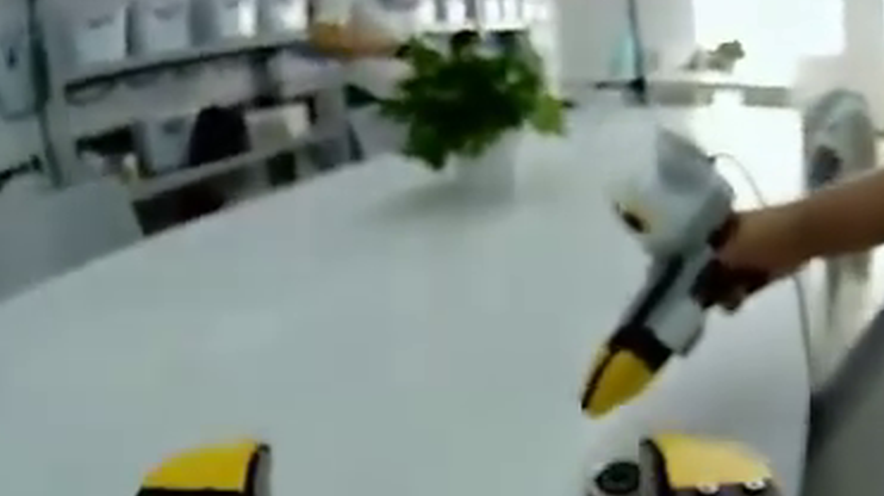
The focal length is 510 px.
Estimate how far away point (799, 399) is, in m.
0.325
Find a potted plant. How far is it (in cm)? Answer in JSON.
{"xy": [468, 98], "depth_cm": 89.8}
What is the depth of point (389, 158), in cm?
146.2
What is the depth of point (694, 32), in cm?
437.2
